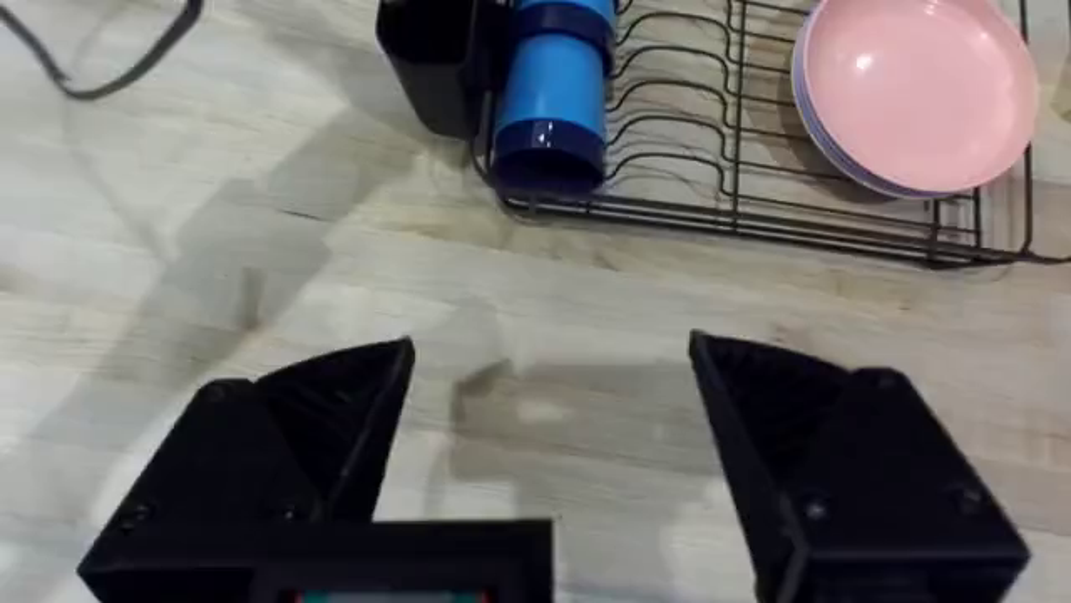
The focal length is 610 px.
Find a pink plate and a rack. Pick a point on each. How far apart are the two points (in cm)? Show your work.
Pink plate: at (912, 76), depth ≈ 46.5 cm
Rack: at (737, 201), depth ≈ 47.3 cm
Difference across the image ≈ 16.2 cm
Depth difference = 47.3 - 46.5 = 0.8 cm
Straight-line distance = √(difference across the image² + depth difference²) = √(16.2² + 0.8²) = 16.2 cm
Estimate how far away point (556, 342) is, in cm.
44.4
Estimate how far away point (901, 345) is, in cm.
46.3
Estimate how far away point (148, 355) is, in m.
0.42
